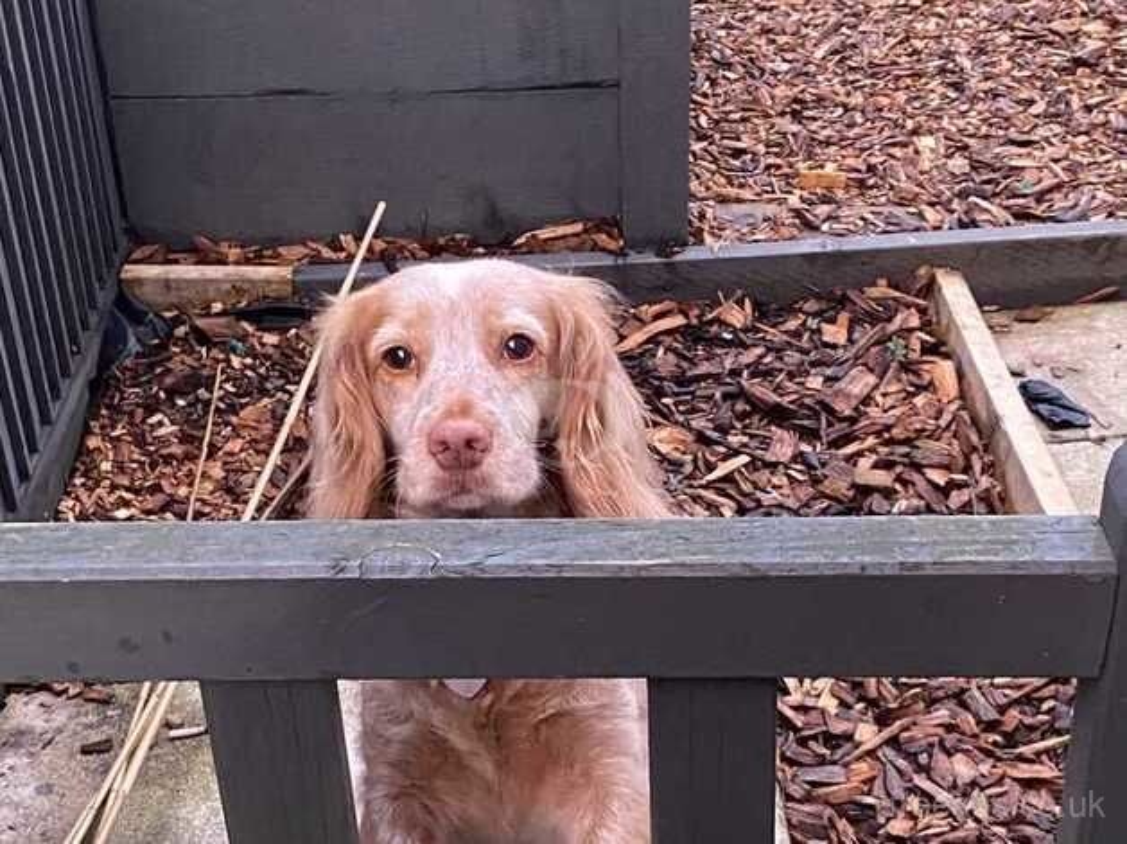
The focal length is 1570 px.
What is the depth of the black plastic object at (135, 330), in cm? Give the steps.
Opposite edges: (120, 288), (120, 364)
Actual size ~ 21.0 cm
Size in the image = 364 - 288 = 76 px
Distance from the camera = focal length * actual size / size in the image = 1570 * 21.0 / 76 = 433.8 cm
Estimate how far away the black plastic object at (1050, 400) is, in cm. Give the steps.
Opposite edges: (1020, 378), (1084, 428)
Actual size ~ 20.5 cm
Size in the image = sqrt((1084 - 1020)**2 + (428 - 378)**2) = 81 px
Distance from the camera = focal length * actual size / size in the image = 1570 * 20.5 / 81 = 397.3 cm
